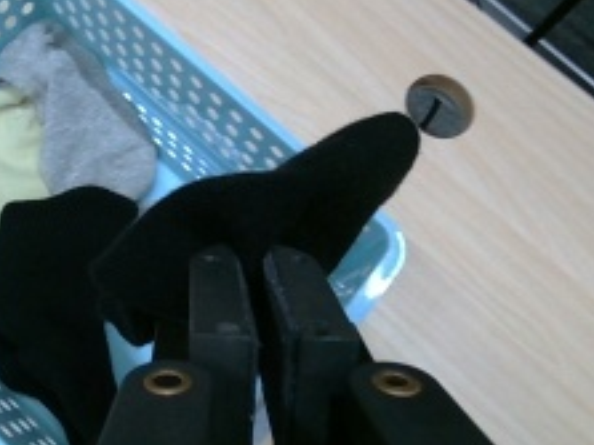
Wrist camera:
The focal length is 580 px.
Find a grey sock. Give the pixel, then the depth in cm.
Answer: (73, 118), 35.6 centimeters
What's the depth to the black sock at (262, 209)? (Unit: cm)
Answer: approx. 12.9 centimeters
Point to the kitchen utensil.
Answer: I can't answer that: there isn't a kitchen utensil in the photo.
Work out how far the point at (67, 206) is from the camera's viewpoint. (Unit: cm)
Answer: approx. 31.8 centimeters
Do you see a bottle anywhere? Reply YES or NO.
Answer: NO
